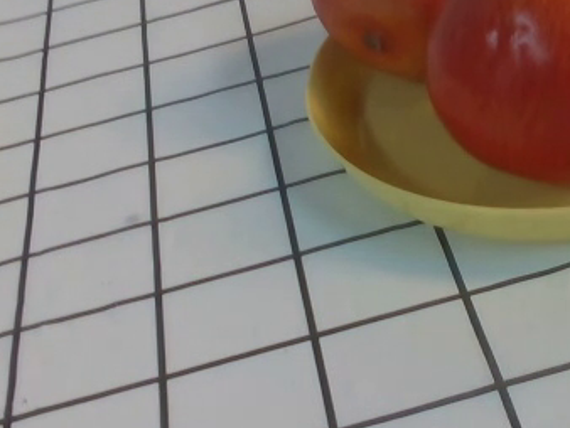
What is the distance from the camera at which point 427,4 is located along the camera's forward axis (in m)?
0.337

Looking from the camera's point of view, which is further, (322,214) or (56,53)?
(56,53)

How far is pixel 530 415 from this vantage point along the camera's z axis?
0.879 ft

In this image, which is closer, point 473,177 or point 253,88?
point 473,177

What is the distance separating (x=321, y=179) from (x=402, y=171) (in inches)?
1.20

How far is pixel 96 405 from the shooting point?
1.025ft

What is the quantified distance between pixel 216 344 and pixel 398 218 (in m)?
0.075

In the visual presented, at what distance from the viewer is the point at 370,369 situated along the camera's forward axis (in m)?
0.295

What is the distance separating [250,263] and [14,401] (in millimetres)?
86

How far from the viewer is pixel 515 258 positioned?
31.4 cm

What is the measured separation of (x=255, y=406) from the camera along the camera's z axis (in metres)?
0.296

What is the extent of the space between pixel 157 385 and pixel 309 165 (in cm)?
10.8

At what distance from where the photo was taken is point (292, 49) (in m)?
0.447

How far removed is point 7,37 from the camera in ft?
1.703

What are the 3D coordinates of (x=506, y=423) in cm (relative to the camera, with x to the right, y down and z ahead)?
(5.9, 5.6, 26.8)

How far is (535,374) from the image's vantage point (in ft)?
0.911

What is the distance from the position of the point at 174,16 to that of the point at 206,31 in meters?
0.027

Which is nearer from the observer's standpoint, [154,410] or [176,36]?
[154,410]

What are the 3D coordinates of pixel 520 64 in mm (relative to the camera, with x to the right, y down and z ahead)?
(67, -43, 291)

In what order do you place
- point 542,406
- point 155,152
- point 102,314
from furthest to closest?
point 155,152
point 102,314
point 542,406

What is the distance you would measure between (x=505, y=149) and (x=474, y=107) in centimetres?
1.6

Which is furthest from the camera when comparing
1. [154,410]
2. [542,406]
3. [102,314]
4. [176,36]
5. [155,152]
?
[176,36]

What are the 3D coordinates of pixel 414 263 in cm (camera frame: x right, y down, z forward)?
(4.1, 1.6, 32.4)
